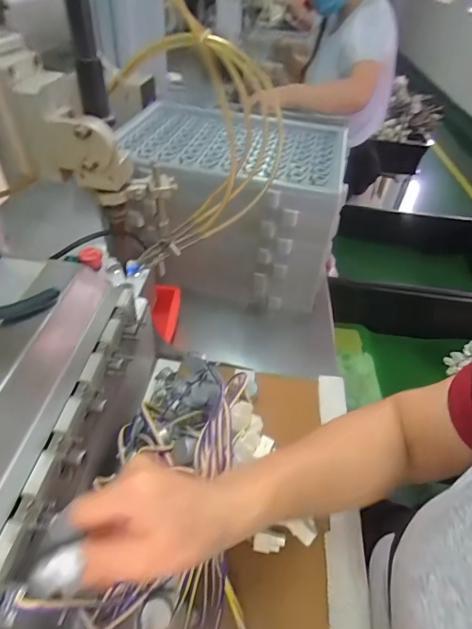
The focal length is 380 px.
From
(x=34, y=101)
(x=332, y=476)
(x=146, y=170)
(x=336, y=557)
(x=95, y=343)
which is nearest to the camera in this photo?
(x=34, y=101)

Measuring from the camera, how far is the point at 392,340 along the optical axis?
1044 millimetres

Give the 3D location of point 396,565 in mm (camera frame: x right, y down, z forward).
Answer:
(110, 172, 261)

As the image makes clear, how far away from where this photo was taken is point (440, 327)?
115.0 cm

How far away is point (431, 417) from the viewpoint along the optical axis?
323 millimetres

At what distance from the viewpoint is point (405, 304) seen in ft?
3.613

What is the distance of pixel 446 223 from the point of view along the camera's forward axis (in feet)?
4.362

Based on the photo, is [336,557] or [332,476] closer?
[332,476]

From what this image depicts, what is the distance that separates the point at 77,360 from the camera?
31.5 cm

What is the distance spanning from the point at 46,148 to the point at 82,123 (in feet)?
0.107

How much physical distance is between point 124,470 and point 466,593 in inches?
7.88

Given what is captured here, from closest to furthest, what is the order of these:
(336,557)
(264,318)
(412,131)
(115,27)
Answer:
(336,557)
(264,318)
(115,27)
(412,131)

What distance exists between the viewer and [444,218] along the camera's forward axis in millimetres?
1341

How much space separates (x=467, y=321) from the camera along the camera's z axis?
1119 millimetres

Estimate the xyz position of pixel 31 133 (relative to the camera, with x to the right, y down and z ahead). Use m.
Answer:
(-0.128, -0.113, 0.238)

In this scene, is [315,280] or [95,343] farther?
[315,280]

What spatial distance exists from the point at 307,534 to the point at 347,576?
7.7 cm

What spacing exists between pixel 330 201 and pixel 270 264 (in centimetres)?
14.6

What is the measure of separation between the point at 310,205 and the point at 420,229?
94.3 cm

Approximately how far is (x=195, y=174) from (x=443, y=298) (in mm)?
832

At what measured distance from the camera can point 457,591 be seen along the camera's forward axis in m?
0.203

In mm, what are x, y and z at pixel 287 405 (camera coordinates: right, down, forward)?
(73, 129, 539)
